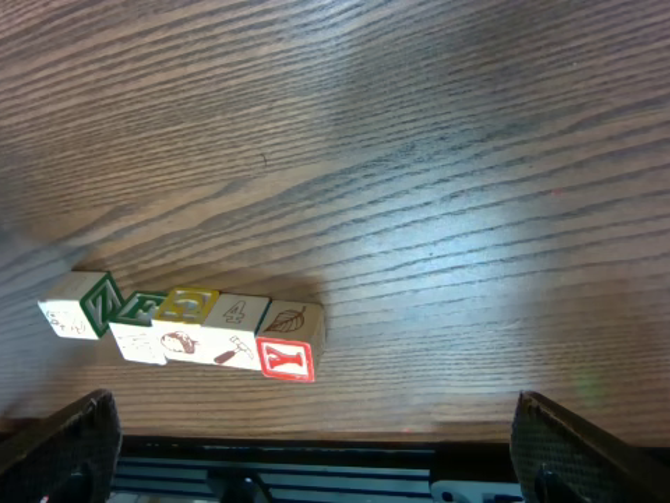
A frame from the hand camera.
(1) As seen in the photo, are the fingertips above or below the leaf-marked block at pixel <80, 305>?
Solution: Below.
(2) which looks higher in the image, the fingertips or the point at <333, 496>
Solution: The fingertips.
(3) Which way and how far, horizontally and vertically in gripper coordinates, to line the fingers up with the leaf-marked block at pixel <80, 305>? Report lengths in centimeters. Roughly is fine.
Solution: Left 13 cm / down 7 cm.
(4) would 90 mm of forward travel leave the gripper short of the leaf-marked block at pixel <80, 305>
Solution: Yes.
